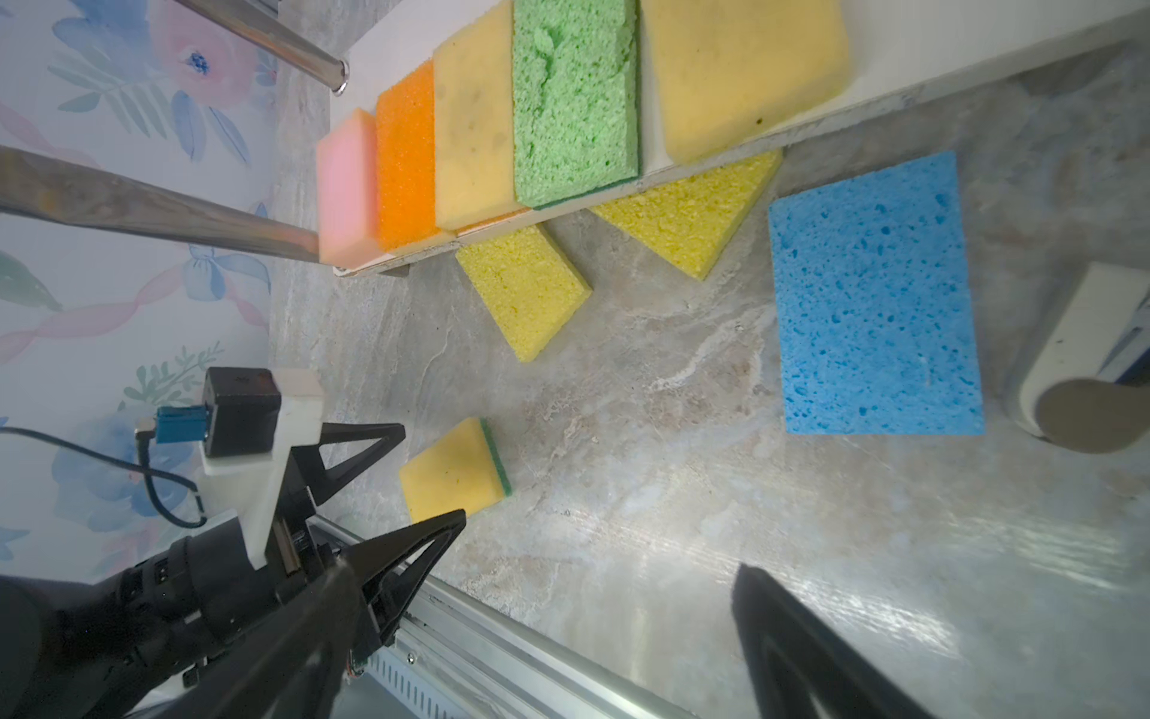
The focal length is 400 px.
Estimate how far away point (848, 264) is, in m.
0.205
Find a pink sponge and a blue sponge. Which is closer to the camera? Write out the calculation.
Pink sponge: at (345, 153), depth ~ 32.8 cm
Blue sponge: at (872, 293), depth ~ 20.0 cm
Depths: 20.0 < 32.8
Closer: blue sponge
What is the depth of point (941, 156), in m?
0.186
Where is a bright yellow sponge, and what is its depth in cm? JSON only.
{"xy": [457, 477], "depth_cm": 35.3}
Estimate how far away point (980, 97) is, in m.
0.190
